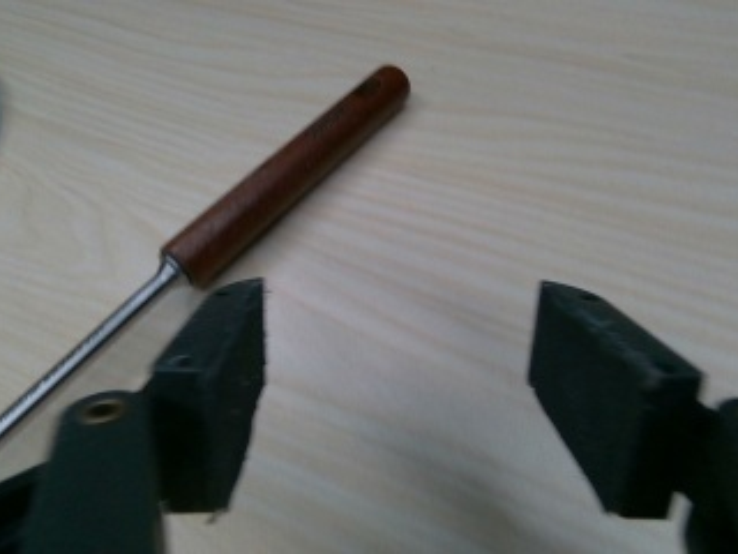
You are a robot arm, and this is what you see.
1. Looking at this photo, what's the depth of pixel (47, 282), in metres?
Somewhere near 0.173 metres.
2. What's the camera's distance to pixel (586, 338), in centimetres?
The camera is 8.0 centimetres from pixel (586, 338).
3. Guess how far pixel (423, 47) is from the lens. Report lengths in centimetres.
24.1 centimetres or so.
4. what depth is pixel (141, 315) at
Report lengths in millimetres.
Maybe 154 millimetres.
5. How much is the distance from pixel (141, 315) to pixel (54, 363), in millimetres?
Roughly 33 millimetres.
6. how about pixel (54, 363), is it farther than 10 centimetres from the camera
yes
